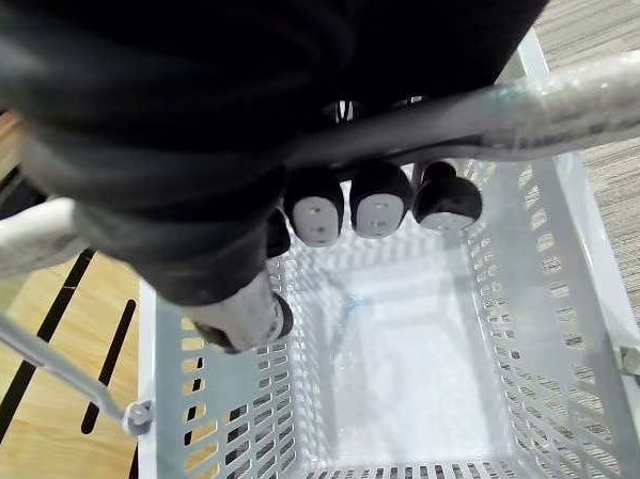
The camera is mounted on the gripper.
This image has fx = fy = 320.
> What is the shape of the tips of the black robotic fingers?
Rounded
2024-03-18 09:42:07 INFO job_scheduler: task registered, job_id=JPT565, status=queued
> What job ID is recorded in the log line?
The job ID recorded in the log line is JPT565.
> Is pixel column 545, row 461 out past 50 cm from the camera?
no
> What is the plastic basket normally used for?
It is normally used for holding and carrying items.
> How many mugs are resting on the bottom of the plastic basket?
There are zero mugs on the bottom of the basket.
> Looking at this photo, would you say the basket handle at pixel column 588, row 94 is nearer to the camera than pixel column 336, row 289?
yes
